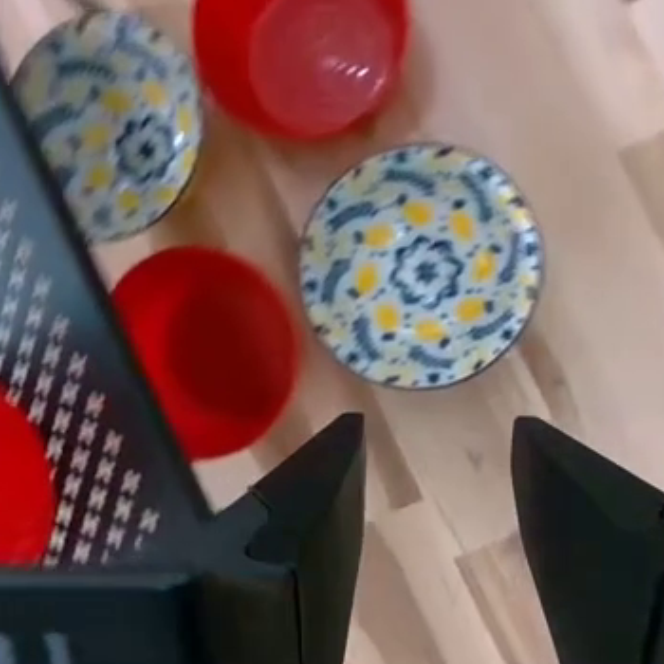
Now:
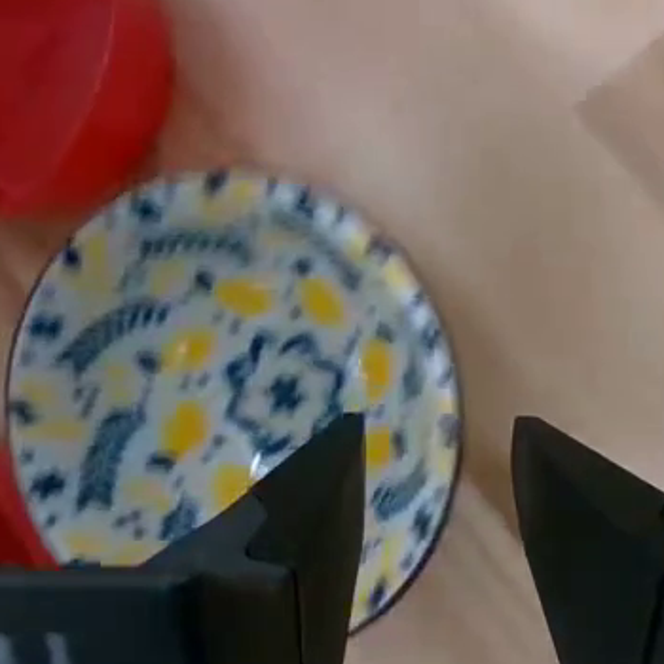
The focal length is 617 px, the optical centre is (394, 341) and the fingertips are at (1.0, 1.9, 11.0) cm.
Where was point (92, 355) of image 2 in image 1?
[340, 225]
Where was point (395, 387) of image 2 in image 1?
[493, 278]
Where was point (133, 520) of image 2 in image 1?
[340, 317]
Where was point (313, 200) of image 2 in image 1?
[493, 170]
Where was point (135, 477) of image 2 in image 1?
[341, 297]
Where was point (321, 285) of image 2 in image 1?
[465, 216]
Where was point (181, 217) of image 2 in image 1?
[415, 164]
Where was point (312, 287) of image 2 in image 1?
[458, 216]
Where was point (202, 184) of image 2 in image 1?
[435, 151]
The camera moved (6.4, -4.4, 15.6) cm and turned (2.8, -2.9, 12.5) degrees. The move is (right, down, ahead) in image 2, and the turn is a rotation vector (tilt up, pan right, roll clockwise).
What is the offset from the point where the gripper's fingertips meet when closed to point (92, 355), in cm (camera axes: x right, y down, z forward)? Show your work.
Match in image 1: (340, 225)
Lens distortion: small
Corrected for the turn = (340, 225) rotated by (-2.8, 2.9, -12.5) degrees = (351, 267)
Parallax in x = 351 − 92 = 259 px
Pixels from centre = 351 − 394 = -43 px
Depth = (focal length × move right − pixels from centre × move ahead) ÷ parallax = (617 × 6.4 − (-43) × 15.6) ÷ 259 = (3948.8 − (-670.8)) ÷ 259 = 4619.6 ÷ 259 = 17.8 cm
Right of the camera = (x − centre x) × depth ÷ focal length = (92 − 394) × 17.8 ÷ 617 = -8.7 cm
Down from the camera = (y − centre y) × depth ÷ focal length = (355 − 341) × 17.8 ÷ 617 = 0.4 cm
From the fingertips = (right, down, depth) − fingertips = (-8.7, 0.4, 17.8) − (1.0, 1.9, 11.0) = (-9.7, -1.5, 6.8) cm
Would closing now pinch that exact spot? no
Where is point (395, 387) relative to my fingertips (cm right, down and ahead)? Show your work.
Match in image 1: (493, 278)
Lens distortion: small
Corrected for the turn = (493, 278) rotated by (-2.8, 2.9, -12.5) degrees = (512, 284)
Parallax in x = 512 − 395 = 117 px
Pixels from centre = 512 − 394 = 118 px
Depth = (focal length × move right − pixels from centre × move ahead) ÷ parallax = (617 × 6.4 − 118 × 15.6) ÷ 117 = (3948.8 − 1840.8) ÷ 117 = 2108 ÷ 117 = 18.0 cm
Right of the camera = (x − centre x) × depth ÷ focal length = (395 − 394) × 18.0 ÷ 617 = 0.0 cm
Down from the camera = (y − centre y) × depth ÷ focal length = (387 − 341) × 18.0 ÷ 617 = 1.3 cm
From the fingertips = (right, down, depth) − fingertips = (0.0, 1.3, 18.0) − (1.0, 1.9, 11.0) = (-1.0, -0.6, 7.0) cm
Would closing now pinch that exact spot? no
